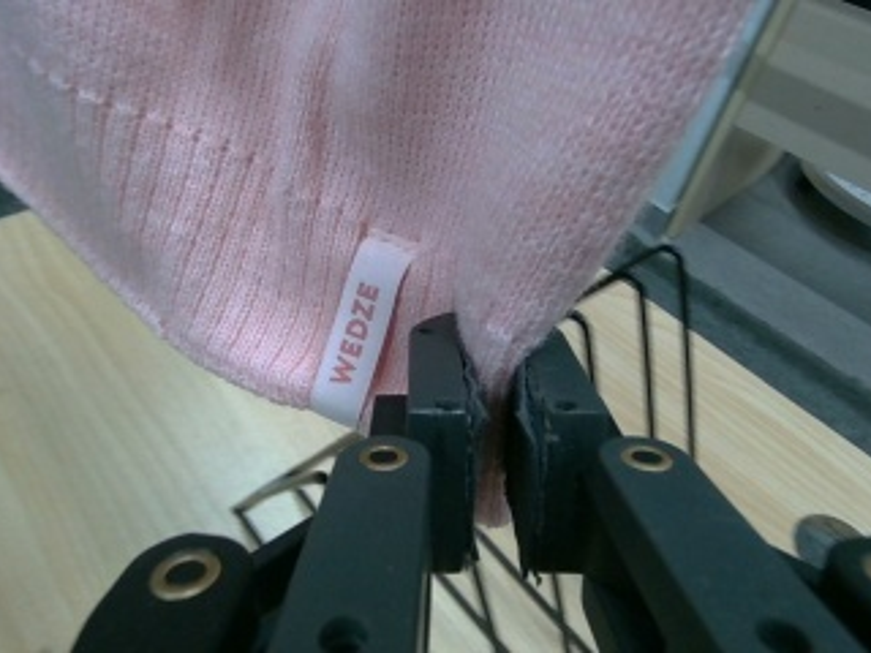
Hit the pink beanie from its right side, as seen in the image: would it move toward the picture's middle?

no

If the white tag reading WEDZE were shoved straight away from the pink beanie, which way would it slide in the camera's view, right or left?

right

